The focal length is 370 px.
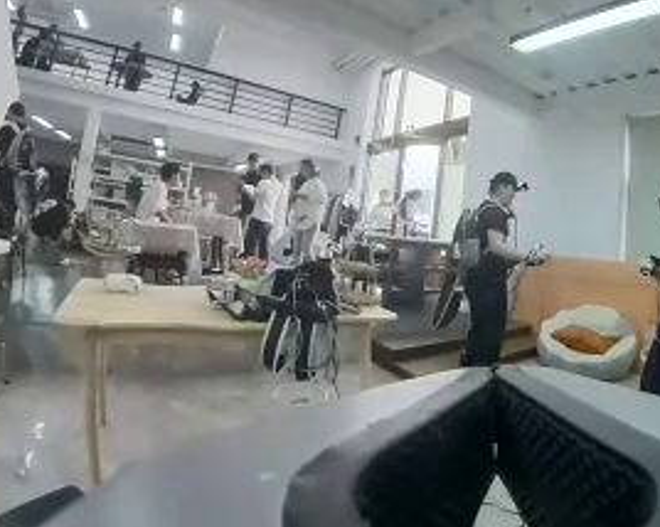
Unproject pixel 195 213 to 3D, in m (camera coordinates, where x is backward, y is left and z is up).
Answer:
(-4.490, 1.553, 0.533)

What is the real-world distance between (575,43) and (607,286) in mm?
2360

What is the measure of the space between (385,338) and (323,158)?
2977 mm

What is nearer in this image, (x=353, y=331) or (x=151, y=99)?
(x=353, y=331)

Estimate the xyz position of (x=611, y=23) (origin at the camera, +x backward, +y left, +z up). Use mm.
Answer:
(-1361, -1491, 1329)

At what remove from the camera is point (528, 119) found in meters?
3.550

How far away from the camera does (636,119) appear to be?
2578 millimetres

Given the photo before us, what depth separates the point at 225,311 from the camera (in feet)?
5.506

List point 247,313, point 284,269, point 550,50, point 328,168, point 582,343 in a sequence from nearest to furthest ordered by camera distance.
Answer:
point 247,313 → point 284,269 → point 550,50 → point 582,343 → point 328,168

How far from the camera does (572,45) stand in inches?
88.99

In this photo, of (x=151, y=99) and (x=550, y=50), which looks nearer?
(x=550, y=50)

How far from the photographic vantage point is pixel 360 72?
16.182ft

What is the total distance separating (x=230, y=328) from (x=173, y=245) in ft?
6.483

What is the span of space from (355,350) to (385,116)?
3.847 m

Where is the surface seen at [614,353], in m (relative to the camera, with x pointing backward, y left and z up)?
(-2.469, -2.202, -0.870)

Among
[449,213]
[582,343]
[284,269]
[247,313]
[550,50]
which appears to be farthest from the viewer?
[449,213]

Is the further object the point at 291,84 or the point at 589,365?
the point at 291,84

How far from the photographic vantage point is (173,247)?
3.233 metres

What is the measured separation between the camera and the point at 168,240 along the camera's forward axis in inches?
125.39

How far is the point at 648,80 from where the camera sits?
2.283 metres

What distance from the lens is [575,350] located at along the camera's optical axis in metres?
2.825

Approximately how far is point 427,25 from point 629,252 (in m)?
2.915

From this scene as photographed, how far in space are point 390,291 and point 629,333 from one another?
2.524m
